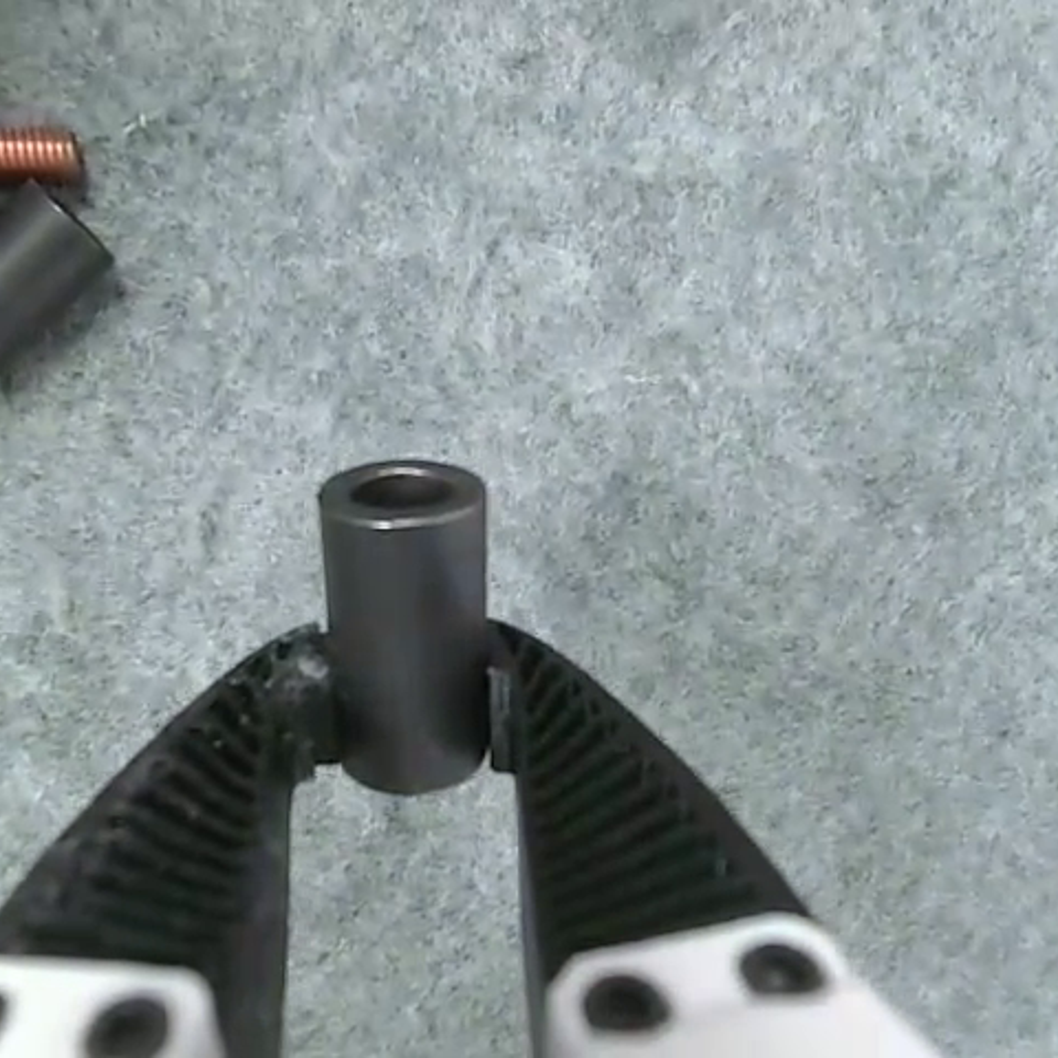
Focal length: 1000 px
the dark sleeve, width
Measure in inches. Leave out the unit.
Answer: 0.8
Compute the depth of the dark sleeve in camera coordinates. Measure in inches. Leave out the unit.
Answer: 4.4
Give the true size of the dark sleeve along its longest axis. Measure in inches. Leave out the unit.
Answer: 1.6
